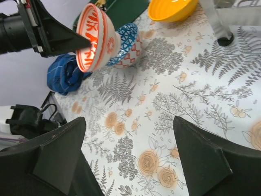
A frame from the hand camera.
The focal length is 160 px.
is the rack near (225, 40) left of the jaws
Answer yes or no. no
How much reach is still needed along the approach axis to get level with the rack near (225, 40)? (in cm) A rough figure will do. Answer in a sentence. That'd be 15 cm.
